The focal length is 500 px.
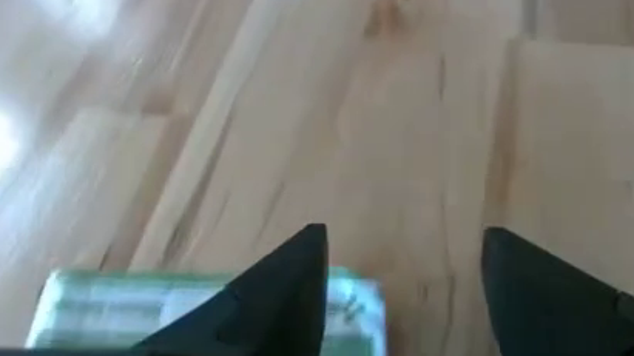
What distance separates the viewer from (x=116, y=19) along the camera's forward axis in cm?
19.0

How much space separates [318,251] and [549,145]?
7.1 centimetres

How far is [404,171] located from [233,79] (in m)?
0.065

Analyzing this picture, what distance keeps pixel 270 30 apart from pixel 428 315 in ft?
0.350

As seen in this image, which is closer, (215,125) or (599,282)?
(599,282)

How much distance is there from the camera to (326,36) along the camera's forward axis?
161mm

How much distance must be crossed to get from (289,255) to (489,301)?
0.137 feet

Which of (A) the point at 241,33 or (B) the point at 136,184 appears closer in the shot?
(B) the point at 136,184

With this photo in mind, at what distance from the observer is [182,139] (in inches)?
6.05

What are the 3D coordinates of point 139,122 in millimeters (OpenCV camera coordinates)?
(-55, -17, 161)

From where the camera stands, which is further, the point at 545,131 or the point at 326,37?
the point at 326,37

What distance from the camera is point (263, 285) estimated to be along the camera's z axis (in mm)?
76

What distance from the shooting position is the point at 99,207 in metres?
0.148

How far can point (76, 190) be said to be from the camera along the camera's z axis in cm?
15.3

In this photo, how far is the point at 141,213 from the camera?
5.66 inches

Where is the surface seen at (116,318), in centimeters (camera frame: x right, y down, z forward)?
(-4.9, 3.5, 12.9)

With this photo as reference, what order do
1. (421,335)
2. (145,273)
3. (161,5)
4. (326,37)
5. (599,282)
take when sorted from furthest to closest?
(161,5) > (326,37) > (145,273) > (421,335) > (599,282)

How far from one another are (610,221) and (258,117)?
0.099m

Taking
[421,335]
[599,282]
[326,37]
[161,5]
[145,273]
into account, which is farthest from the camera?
[161,5]

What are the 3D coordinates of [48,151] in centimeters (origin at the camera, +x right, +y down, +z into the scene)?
(-8.3, -0.8, 16.4)

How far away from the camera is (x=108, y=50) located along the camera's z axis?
0.597 feet

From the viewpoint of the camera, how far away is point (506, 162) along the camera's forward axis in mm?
124

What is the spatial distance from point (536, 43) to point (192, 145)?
0.106 metres
